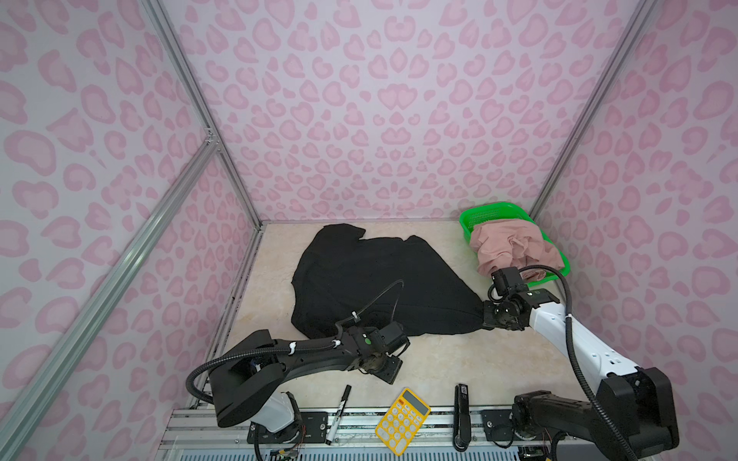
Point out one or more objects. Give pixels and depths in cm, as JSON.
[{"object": "black stapler", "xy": [462, 430], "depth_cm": 69.4}, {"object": "yellow calculator", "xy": [398, 427], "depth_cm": 73.5}]
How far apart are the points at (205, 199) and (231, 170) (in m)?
0.162
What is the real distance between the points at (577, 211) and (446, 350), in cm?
66.8
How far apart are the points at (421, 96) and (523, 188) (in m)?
0.566
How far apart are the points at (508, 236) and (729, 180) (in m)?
0.456
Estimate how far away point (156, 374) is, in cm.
72.8
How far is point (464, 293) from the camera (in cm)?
100.5
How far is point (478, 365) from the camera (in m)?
0.853
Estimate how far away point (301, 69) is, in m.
0.831
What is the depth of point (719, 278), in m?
0.588
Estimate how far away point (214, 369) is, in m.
0.461
